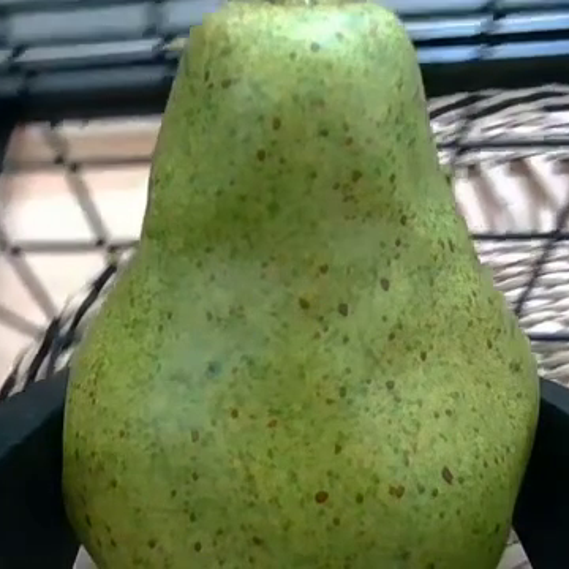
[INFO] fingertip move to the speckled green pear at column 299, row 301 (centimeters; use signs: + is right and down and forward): 0, -3, -4
